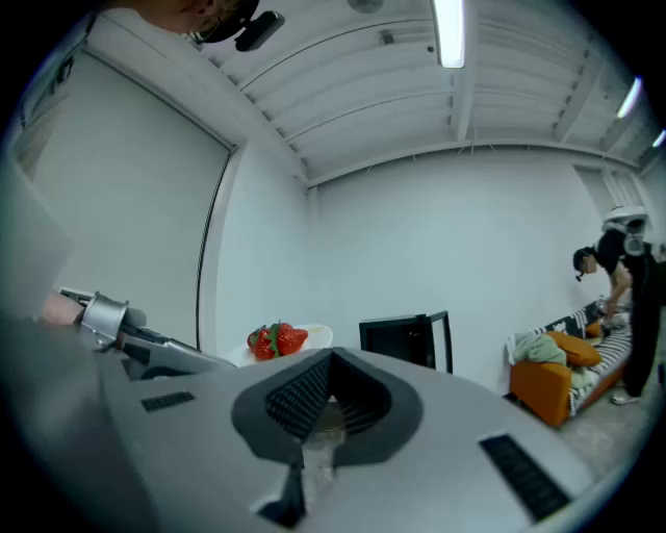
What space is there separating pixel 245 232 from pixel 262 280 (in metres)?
0.355

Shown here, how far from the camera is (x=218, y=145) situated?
0.937 metres

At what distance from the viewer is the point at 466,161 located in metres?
1.305

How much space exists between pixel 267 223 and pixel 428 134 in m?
2.014

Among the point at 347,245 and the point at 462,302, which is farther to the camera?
the point at 347,245

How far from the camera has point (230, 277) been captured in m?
0.821

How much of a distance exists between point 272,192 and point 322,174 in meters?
0.789

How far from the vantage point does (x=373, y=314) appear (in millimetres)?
1409

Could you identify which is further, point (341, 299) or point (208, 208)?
point (341, 299)

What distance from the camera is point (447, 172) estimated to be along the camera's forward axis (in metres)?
1.378

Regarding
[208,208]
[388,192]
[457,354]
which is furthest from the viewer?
[388,192]

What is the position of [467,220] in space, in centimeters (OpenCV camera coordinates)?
(130.1, -46.7, 123.0)

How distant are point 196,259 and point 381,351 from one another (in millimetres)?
1404

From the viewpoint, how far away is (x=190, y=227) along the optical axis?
0.779 m

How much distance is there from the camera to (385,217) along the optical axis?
1563 millimetres

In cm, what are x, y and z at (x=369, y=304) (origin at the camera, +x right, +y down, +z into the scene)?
(33.3, 34.5, 143.9)

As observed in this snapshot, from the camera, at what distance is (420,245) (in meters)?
1.379

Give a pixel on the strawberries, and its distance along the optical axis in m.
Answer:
[276,338], 0.167 m
